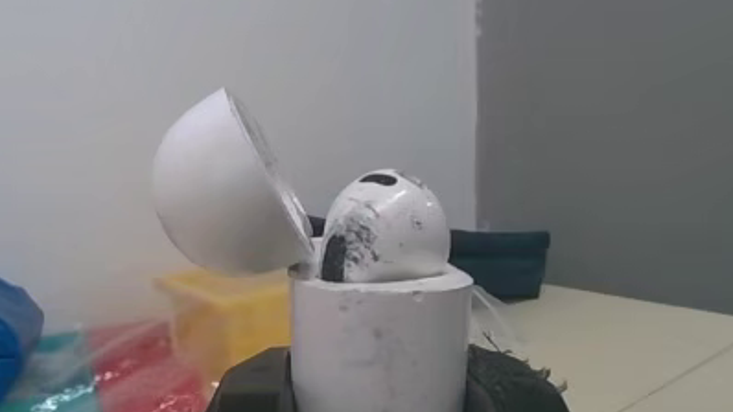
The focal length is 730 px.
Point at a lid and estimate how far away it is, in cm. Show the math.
Pixel: (225, 206)
Edge pixels: (179, 117), (262, 271)
Size in pixels = √((262 − 179)² + (271 − 117)²) = 175 px
Real size ≈ 2.0 cm
Distance from the camera = focal length × real size / size in pixels = 730 × 2.0 / 175 = 8.3 cm
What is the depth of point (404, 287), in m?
0.077
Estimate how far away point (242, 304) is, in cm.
53.1
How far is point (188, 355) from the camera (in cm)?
53.9
